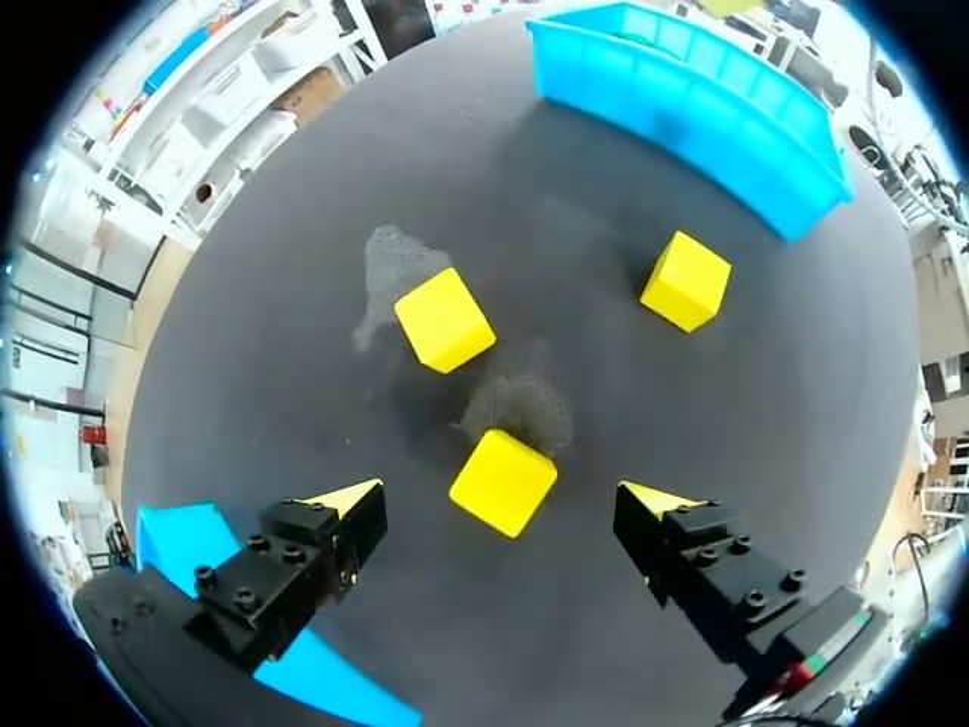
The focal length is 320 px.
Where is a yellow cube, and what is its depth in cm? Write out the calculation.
Location: (503, 482)
Opposite edges: (467, 459), (539, 505)
Size in pixels = sqrt((539 - 467)**2 + (505 - 459)**2) = 85 px
Physical size ~ 3.1 cm
Distance = focal length * physical size / size in pixels = 320 * 3.1 / 85 = 11.7 cm
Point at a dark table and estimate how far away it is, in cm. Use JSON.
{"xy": [574, 196], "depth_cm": 16.0}
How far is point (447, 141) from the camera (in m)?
0.178
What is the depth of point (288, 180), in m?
0.193
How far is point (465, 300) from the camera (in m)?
0.123
